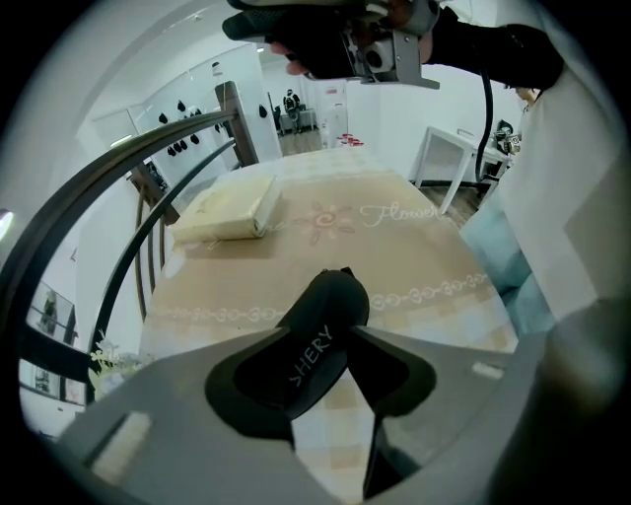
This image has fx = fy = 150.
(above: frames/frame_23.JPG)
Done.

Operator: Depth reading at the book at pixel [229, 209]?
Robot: 23.4 cm
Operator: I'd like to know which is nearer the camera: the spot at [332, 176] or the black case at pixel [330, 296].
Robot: the black case at pixel [330, 296]
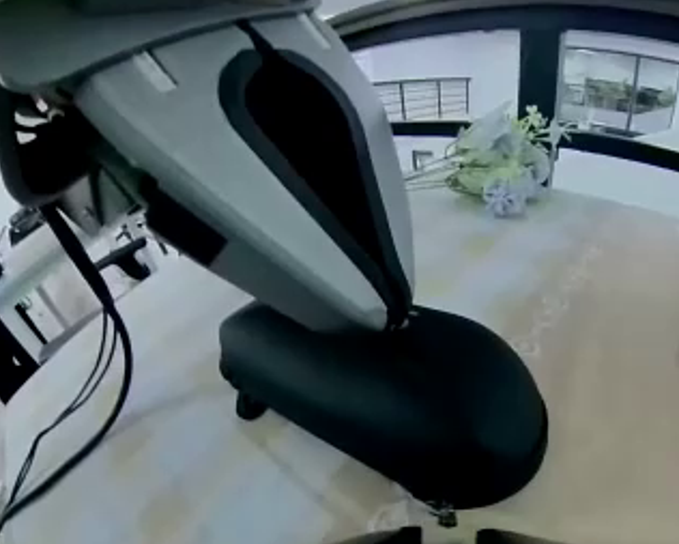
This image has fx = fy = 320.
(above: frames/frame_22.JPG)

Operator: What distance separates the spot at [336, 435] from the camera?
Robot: 10.4 cm
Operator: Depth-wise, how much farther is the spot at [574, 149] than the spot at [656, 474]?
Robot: 34.3 cm
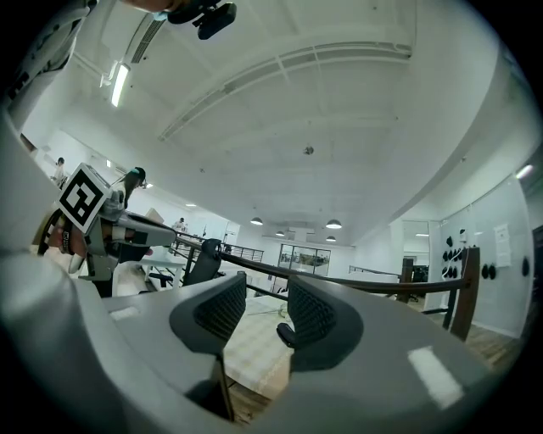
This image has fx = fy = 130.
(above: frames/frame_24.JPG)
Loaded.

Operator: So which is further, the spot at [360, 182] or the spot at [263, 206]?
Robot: the spot at [263, 206]
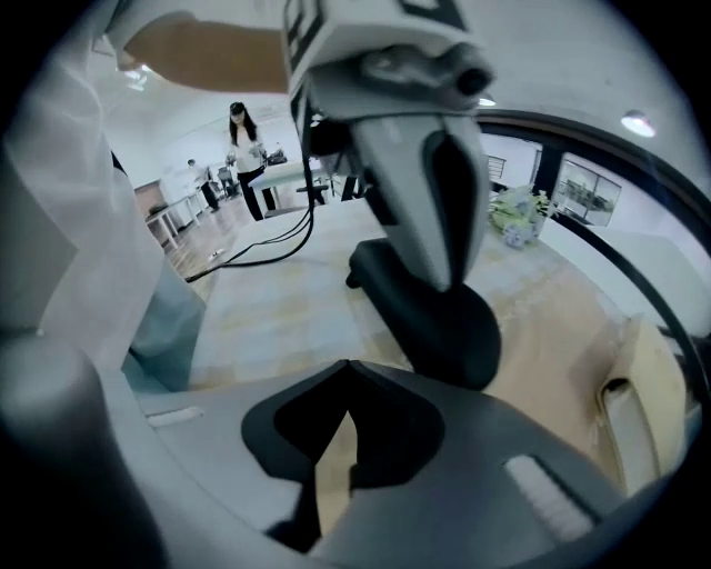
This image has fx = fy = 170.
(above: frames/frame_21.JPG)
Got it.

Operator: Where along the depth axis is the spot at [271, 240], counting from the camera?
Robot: 29.8 cm
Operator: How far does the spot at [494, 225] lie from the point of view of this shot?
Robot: 25.2 cm
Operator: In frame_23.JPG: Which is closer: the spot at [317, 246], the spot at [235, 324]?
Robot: the spot at [235, 324]
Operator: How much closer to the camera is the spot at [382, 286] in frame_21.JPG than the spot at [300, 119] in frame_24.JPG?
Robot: 206.3 cm
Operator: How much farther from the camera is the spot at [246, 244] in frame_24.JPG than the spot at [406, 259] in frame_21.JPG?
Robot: 636.8 cm
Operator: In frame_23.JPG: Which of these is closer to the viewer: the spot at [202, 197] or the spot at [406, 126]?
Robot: the spot at [202, 197]
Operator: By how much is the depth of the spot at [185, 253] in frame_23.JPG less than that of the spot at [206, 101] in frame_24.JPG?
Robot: 161.0 cm
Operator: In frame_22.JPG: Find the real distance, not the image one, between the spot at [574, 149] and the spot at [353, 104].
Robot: 46.7 cm
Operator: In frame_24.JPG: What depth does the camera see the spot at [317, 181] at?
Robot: 368.2 cm
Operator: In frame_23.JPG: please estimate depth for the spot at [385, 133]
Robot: 110.8 cm
